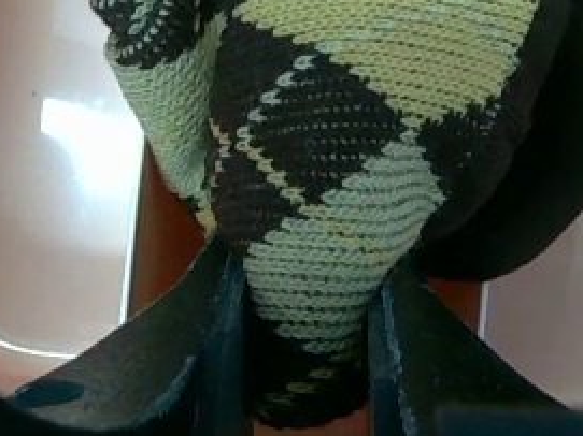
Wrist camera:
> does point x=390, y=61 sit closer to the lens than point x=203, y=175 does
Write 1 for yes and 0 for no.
1
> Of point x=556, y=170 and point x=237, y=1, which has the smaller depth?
Point x=237, y=1 is closest.
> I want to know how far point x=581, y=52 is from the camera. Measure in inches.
Point x=581, y=52 sits about 4.7 in away.
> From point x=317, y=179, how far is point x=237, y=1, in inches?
Somewhere around 1.0 in.
